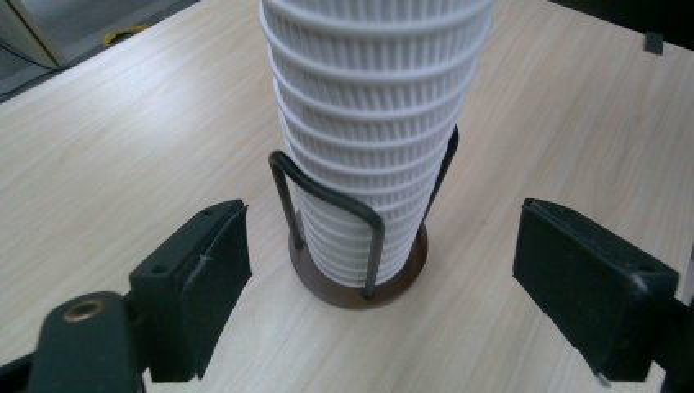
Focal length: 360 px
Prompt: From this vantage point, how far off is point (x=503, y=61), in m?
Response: Depth: 0.422 m.

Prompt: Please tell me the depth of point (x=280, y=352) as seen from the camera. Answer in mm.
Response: 241 mm.

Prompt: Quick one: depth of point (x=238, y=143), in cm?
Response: Roughly 33.9 cm from the viewpoint.

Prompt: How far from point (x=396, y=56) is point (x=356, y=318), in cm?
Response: Around 20.0 cm, point to point.

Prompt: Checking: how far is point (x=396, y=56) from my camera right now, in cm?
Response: The depth is 10.0 cm.

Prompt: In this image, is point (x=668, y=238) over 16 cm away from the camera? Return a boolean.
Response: True

